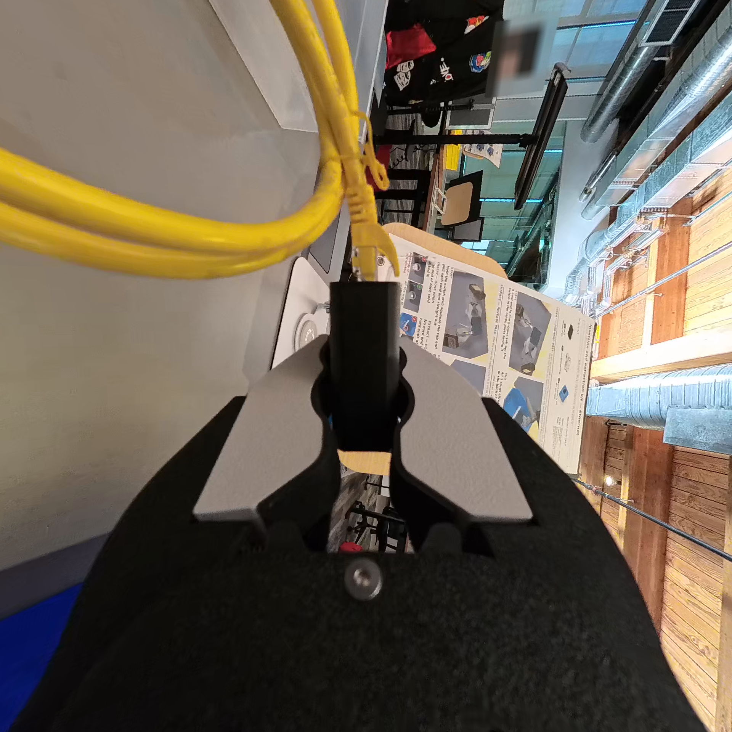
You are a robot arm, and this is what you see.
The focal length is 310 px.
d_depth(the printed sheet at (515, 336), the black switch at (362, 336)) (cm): 39.2
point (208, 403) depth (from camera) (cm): 32.0
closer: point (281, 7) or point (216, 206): point (281, 7)
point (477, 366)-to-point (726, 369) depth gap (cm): 147.5
